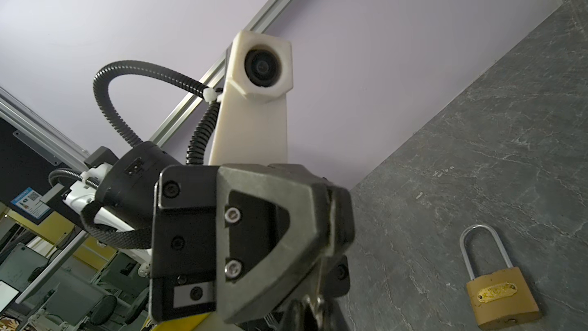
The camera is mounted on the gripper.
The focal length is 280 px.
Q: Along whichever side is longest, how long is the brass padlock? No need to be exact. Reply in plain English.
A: Probably 12 centimeters.
